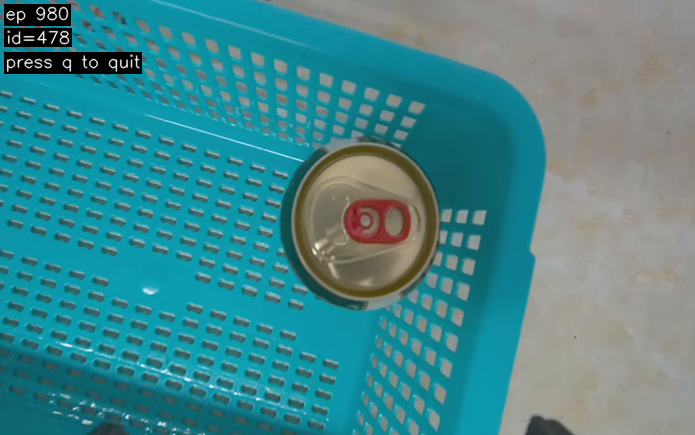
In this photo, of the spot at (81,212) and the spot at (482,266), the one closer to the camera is the spot at (482,266).
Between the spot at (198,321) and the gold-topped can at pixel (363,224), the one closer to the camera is the gold-topped can at pixel (363,224).
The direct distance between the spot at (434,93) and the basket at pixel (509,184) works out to 47 millimetres.
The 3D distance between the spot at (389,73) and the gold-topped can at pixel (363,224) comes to 61 millimetres.
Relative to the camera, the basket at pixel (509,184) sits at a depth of 174 millimetres.
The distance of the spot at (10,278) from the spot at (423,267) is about 254 millimetres.
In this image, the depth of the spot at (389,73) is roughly 170 millimetres.
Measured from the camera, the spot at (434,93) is 175 millimetres away.
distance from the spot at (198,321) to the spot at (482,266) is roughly 175 millimetres
